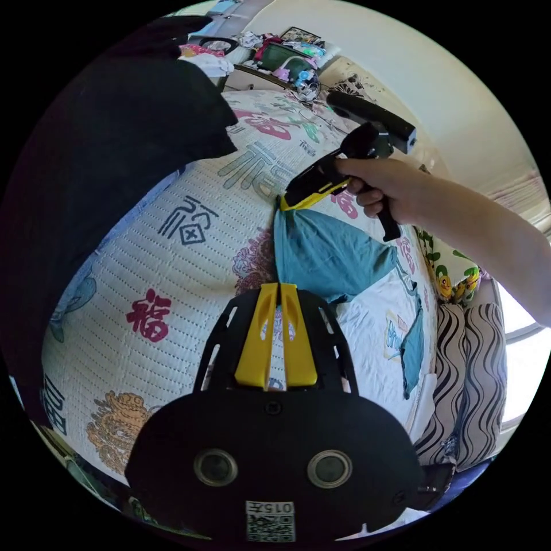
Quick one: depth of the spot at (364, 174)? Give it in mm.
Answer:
Close to 139 millimetres.
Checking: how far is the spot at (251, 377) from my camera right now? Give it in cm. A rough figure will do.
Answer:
6 centimetres or so.
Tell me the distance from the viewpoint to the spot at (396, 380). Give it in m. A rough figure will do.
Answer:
The spot at (396, 380) sits about 0.28 metres away.
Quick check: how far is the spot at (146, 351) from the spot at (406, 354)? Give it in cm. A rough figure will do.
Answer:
54 centimetres
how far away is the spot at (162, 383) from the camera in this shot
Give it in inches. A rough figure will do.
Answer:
The depth is 5 inches.
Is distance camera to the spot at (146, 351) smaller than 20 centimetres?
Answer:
Yep
